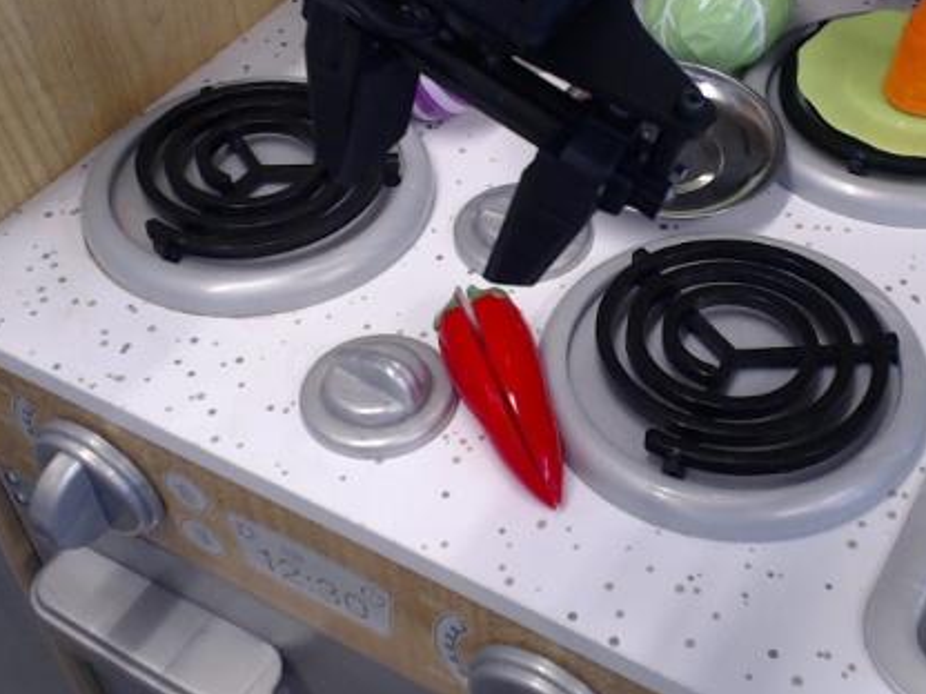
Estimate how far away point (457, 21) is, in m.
0.27
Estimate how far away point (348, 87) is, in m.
0.30
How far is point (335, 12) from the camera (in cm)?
28.8
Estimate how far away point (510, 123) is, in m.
0.29
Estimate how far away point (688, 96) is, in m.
0.28
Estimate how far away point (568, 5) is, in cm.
27.6
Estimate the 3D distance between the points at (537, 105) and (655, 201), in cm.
3.2
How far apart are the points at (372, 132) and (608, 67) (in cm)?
8.2
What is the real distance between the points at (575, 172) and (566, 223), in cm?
1.4
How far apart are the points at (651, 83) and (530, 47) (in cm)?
2.5
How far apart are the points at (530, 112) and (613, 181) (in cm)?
2.3
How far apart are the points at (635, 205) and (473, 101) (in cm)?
4.3
